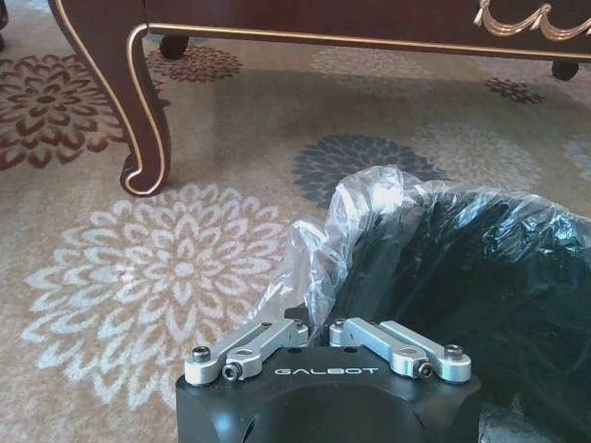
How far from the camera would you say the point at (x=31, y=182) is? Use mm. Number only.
733

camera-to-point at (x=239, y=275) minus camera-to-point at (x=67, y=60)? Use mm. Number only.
-503

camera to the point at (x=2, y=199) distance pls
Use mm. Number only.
692

